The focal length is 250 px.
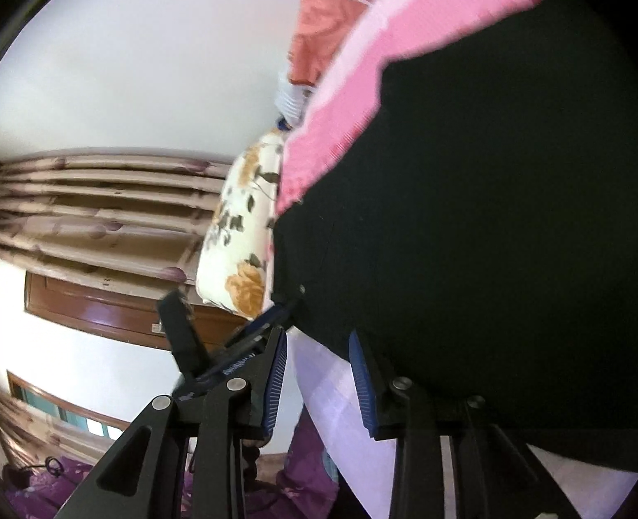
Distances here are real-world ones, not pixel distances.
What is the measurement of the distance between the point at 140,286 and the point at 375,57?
1.23 m

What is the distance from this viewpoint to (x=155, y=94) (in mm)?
639

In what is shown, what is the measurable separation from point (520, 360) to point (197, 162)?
1324 millimetres

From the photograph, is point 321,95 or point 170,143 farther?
point 170,143

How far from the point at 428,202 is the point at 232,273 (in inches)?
27.58

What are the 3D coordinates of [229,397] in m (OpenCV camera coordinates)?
(-0.029, 0.045, 0.070)

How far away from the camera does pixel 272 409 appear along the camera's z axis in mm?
74

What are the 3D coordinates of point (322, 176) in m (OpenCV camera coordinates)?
(0.004, -0.096, 0.282)

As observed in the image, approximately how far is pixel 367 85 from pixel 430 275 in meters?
0.26

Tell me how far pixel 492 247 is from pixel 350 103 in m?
0.30

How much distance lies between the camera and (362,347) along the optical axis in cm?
10.2

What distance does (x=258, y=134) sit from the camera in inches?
37.39

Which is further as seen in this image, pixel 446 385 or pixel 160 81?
pixel 160 81

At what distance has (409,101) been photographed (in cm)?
14.2

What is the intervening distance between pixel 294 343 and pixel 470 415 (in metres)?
0.31

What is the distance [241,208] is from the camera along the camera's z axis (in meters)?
0.76

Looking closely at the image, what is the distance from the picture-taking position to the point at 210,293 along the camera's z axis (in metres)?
0.84

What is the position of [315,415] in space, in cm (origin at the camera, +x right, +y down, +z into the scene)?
(-0.3, 15.4, 21.8)

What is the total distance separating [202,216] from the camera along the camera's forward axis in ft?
3.54

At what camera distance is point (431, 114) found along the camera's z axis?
4.93 inches

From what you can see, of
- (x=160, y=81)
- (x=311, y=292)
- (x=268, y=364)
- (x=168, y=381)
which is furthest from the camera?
(x=168, y=381)

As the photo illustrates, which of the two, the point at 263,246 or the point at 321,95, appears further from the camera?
the point at 263,246

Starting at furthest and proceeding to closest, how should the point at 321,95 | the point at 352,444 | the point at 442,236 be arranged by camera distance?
1. the point at 321,95
2. the point at 352,444
3. the point at 442,236
